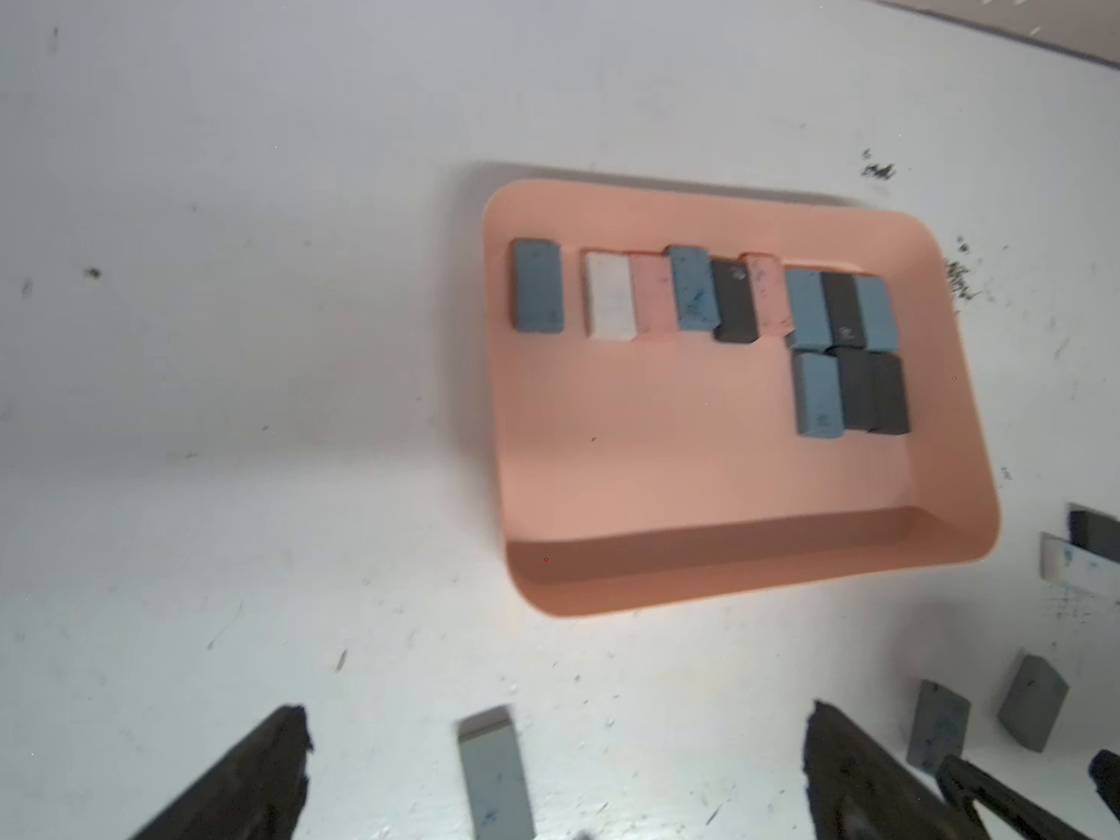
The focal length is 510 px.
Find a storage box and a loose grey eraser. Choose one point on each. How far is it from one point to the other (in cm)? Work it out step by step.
Storage box: at (695, 500), depth ≈ 27.3 cm
Loose grey eraser: at (496, 784), depth ≈ 21.8 cm
Difference in the image plane ≈ 14.7 cm
Depth difference = 27.3 - 21.8 = 5.5 cm
Straight-line distance = sqrt(difference in the image plane^2 + depth difference^2) = sqrt(14.7^2 + 5.5^2) = 15.7 cm
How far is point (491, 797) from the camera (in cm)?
21.6
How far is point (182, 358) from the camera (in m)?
0.226
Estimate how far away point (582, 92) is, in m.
0.306
